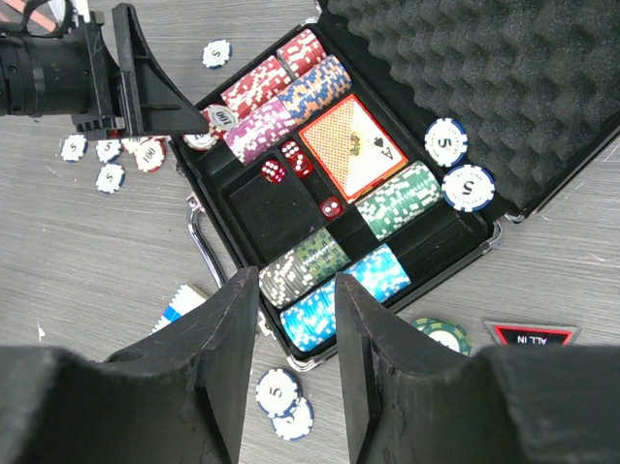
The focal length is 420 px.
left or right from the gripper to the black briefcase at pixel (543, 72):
right
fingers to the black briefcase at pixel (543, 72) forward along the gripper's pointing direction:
14.3 centimetres
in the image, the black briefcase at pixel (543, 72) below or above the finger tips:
above
